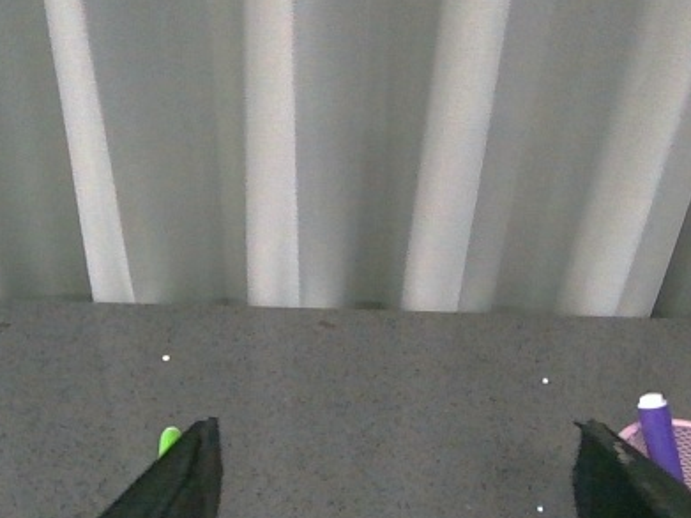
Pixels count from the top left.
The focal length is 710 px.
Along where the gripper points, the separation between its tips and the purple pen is 21.6 cm.
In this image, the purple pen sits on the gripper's right.
